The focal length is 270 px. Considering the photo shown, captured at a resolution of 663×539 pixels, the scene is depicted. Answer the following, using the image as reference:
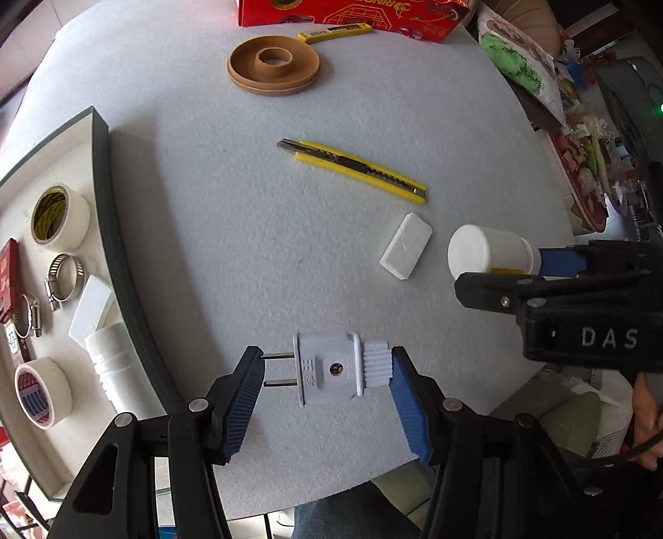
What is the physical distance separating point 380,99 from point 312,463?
0.323 metres

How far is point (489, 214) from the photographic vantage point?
237 millimetres

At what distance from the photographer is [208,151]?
6.79 inches

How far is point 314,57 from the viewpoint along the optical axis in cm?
18.9

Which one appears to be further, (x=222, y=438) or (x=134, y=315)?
(x=134, y=315)

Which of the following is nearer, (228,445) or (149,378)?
(228,445)

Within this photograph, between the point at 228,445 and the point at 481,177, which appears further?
the point at 481,177

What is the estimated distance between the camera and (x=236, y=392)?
0.077m

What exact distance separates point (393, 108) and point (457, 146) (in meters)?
0.077

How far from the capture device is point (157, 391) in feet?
0.431

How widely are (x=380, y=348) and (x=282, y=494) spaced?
0.571 feet

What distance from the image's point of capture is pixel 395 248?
20.1 cm

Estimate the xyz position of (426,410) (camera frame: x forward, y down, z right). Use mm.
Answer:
(68, 41, 28)

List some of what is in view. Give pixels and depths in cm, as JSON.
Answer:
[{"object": "desk", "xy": [227, 258], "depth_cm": 17.1}, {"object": "white two-pin plug", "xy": [332, 368], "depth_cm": 10.3}, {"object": "dark-rimmed tray", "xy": [113, 232], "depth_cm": 14.7}]

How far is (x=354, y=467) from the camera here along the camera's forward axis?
0.181m

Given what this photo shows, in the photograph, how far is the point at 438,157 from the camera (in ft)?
0.740

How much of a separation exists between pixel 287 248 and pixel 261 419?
12.4 cm

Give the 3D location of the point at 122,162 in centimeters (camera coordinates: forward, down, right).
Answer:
(15.3, -8.8, -16.3)
